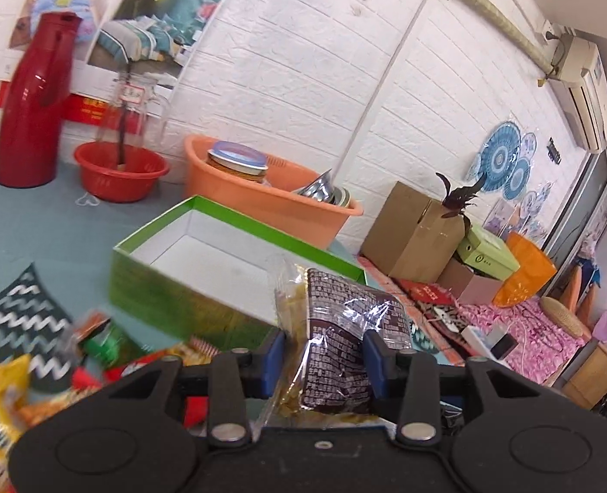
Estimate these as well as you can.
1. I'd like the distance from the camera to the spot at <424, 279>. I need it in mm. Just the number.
957
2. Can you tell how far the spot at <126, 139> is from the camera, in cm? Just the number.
50
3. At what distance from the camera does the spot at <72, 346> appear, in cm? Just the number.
21
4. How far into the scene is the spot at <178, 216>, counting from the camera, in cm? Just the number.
41
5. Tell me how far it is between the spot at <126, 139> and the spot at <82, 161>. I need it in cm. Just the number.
11
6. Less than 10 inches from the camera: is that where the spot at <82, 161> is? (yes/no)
No.
